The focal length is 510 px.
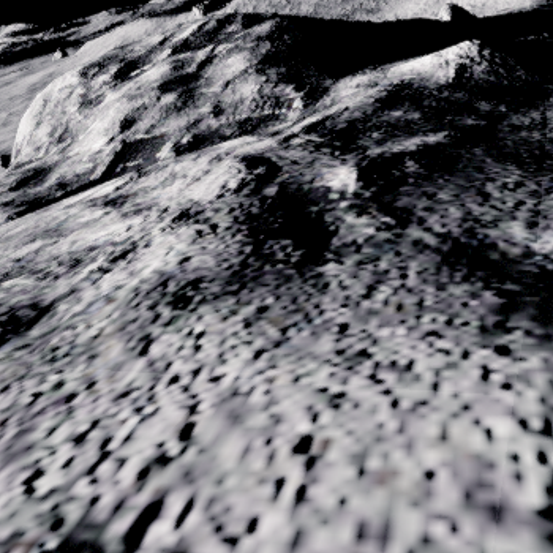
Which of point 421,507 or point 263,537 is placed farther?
point 263,537

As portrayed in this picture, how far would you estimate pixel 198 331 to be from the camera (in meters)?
1.22

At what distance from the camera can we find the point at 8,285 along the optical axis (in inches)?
75.2

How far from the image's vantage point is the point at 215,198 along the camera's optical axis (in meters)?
2.01

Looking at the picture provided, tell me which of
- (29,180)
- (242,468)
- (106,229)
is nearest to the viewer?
(242,468)

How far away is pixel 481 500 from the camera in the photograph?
0.61 metres

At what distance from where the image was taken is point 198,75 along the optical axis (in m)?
5.22

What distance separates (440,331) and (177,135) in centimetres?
359

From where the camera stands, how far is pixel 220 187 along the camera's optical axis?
84.5 inches

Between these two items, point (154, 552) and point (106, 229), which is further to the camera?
point (106, 229)

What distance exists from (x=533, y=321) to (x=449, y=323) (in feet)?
0.53

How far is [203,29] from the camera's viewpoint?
20.4 feet

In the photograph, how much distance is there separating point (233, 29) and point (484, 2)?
6094 cm

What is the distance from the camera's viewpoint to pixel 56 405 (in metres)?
1.14

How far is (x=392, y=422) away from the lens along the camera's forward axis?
782mm

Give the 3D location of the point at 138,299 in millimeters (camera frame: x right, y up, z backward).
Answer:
(-358, -56, -1452)

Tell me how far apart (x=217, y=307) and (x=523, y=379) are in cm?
75

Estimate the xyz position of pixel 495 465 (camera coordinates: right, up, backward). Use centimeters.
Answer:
(29, -25, -65)

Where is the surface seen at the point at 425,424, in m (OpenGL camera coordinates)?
(0.23, -0.22, -0.76)

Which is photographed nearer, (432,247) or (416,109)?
(432,247)

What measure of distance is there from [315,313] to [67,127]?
5475 millimetres

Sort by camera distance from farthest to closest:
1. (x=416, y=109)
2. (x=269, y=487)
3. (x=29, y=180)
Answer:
(x=29, y=180) > (x=416, y=109) > (x=269, y=487)

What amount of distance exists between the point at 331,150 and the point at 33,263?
128cm
